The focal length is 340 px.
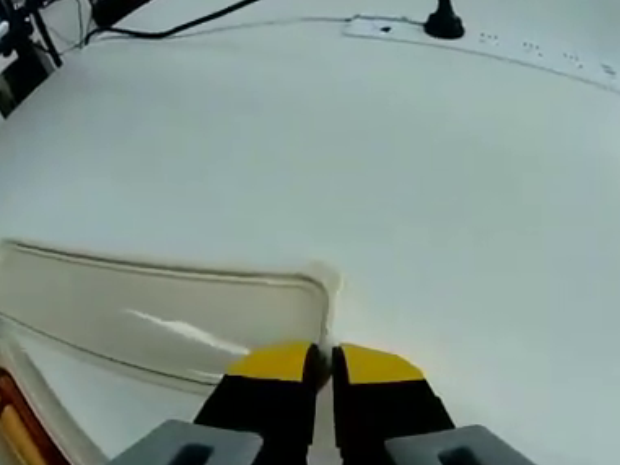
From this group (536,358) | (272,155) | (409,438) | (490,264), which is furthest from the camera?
(272,155)

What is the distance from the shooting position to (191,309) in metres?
0.142

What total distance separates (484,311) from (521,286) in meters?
0.022

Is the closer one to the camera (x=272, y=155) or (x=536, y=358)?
(x=536, y=358)

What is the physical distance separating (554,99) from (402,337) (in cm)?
20.1

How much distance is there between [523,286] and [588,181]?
8.6 cm

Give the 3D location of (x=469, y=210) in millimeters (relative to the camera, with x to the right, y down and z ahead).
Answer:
(76, -9, 152)

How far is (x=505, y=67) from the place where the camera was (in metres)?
0.212

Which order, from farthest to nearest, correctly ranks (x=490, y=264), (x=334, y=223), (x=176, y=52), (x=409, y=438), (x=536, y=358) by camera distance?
(x=176, y=52)
(x=334, y=223)
(x=490, y=264)
(x=536, y=358)
(x=409, y=438)

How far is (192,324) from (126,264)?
54 millimetres

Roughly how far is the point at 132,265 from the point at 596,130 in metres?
0.297

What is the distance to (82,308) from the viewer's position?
0.493ft

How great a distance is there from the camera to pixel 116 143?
0.746 ft

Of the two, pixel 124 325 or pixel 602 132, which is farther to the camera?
pixel 602 132

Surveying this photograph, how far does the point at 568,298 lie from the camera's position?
0.118 meters

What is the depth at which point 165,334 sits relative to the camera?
0.139 m

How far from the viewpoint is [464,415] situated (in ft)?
0.345

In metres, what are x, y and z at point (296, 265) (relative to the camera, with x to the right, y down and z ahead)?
(-0.006, 0.015, 0.151)

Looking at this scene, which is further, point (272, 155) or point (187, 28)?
point (187, 28)

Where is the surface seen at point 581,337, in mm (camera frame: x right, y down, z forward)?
(114, 50, 108)

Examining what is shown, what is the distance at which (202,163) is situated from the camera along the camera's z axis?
0.198m

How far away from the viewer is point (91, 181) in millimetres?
208

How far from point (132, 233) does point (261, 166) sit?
8.3cm
